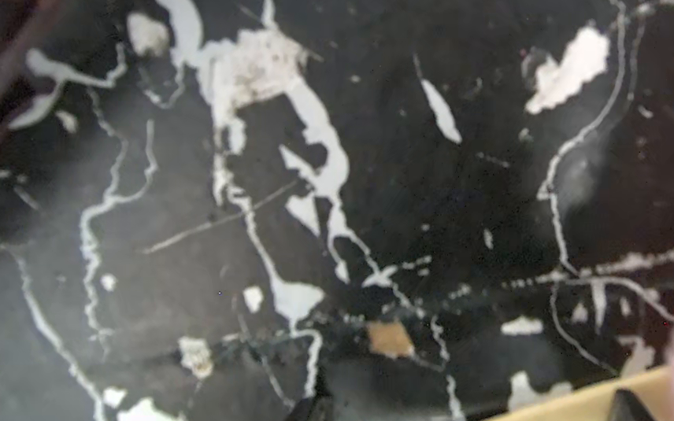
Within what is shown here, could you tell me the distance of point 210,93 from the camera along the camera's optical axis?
0.084 meters

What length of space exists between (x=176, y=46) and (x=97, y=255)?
0.116ft

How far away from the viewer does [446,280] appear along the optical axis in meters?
0.088

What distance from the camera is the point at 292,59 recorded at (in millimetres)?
79

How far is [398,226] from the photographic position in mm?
86

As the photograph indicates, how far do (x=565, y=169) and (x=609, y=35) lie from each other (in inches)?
0.80

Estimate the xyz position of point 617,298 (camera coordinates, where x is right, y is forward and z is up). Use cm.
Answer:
(4.7, 8.3, -1.4)

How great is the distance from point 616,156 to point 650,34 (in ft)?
0.060

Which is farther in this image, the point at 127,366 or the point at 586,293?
the point at 127,366

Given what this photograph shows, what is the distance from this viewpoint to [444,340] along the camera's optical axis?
9.2 cm

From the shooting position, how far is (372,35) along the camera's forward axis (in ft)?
0.248

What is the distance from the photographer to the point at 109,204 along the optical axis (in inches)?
3.71

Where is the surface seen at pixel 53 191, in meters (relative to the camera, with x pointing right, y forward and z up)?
(-0.041, 0.095, 0.004)

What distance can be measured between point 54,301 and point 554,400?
0.278 ft

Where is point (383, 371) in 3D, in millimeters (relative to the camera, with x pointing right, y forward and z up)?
(9, 97, -25)

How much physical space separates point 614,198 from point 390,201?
0.036m

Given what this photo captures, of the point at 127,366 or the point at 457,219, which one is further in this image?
the point at 127,366

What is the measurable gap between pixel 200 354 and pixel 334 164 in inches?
1.58

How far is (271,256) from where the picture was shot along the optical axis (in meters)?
0.092

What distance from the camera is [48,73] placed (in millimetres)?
88
